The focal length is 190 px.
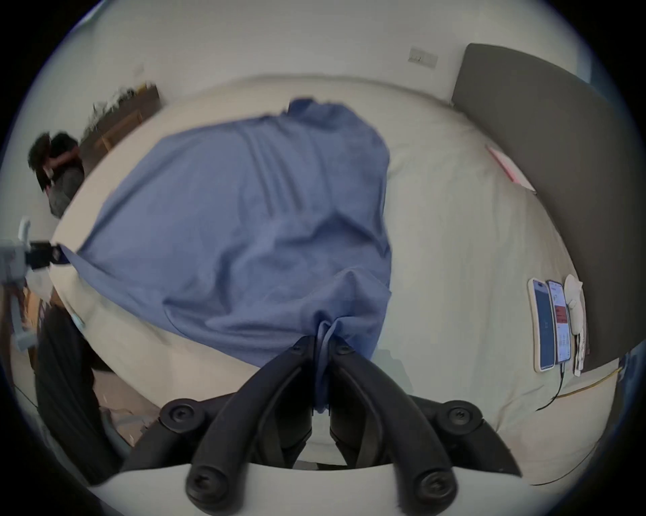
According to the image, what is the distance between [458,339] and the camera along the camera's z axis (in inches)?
6.39

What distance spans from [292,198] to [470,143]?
2.037 feet

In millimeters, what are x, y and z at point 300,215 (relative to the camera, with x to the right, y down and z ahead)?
(-28, -54, 234)

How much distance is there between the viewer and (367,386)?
0.062 metres

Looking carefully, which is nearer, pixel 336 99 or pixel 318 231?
pixel 318 231

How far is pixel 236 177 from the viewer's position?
0.272 meters

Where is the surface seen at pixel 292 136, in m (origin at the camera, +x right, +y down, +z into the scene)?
(-0.062, -0.243, 0.327)

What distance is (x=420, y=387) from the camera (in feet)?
0.466

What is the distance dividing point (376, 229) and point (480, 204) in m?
0.243

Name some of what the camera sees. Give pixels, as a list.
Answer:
- dark headboard (558, 158)

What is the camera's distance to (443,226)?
0.234 metres

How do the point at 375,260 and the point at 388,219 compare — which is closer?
the point at 375,260

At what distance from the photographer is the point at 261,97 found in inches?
21.06

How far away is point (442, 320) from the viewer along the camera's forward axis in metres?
0.173

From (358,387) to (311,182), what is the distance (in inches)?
10.24

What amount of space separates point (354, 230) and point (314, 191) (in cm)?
8.5

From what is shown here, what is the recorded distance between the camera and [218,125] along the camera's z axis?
39.0 centimetres

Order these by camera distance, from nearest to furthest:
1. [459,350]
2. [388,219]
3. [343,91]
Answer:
1. [459,350]
2. [388,219]
3. [343,91]
